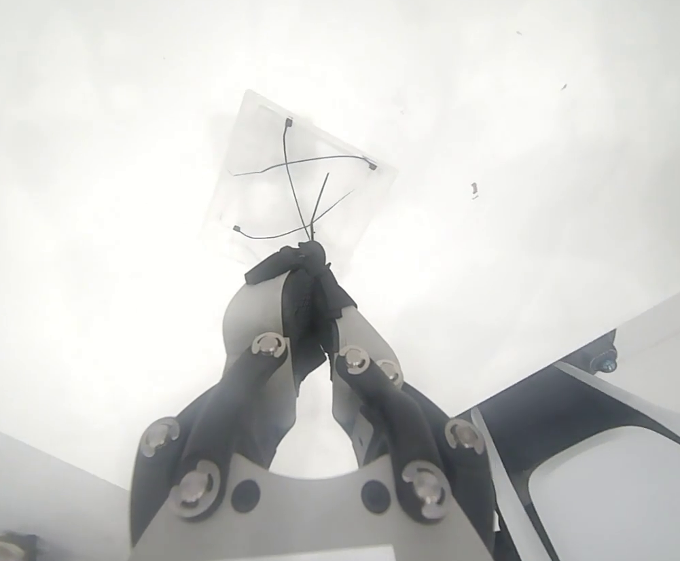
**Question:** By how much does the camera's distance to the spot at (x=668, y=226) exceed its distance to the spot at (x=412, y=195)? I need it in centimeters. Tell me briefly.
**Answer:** The gap is 3.8 cm.

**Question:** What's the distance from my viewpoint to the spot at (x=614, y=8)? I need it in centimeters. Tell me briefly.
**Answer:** Close to 19.4 cm.

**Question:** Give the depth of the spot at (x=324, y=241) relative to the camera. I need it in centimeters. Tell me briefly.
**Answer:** Estimated at 23.4 cm.

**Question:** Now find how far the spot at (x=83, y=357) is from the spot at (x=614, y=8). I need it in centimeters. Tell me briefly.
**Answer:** Just about 45.5 cm.

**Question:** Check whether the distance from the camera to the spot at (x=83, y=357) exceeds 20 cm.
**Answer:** yes

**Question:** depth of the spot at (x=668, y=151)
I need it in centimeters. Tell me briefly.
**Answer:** Looks like 23.7 cm.

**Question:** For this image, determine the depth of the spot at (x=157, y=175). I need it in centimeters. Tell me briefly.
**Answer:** Approximately 19.9 cm.

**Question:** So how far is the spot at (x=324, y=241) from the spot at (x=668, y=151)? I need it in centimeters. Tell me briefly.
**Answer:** roughly 25.4 cm

